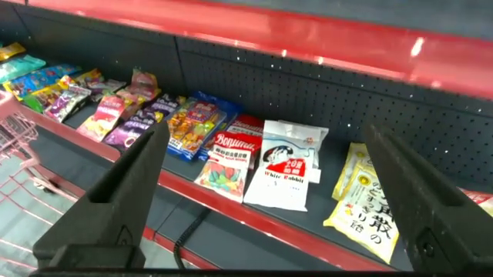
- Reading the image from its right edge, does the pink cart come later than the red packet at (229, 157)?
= yes
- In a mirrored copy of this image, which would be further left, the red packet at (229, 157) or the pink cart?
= the red packet
